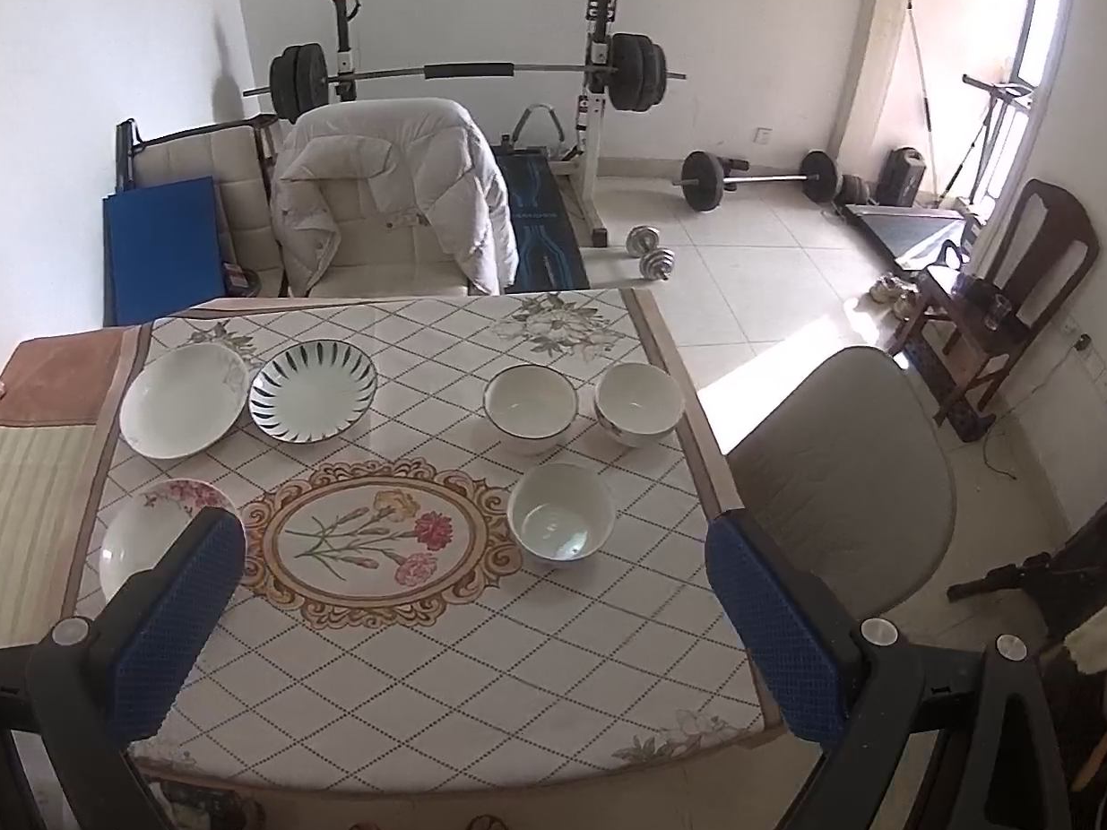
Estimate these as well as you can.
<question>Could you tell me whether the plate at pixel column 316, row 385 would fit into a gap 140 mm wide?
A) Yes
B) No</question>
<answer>B</answer>
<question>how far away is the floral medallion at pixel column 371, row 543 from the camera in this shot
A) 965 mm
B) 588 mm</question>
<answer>B</answer>
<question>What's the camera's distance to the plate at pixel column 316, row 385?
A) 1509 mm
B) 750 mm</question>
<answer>B</answer>
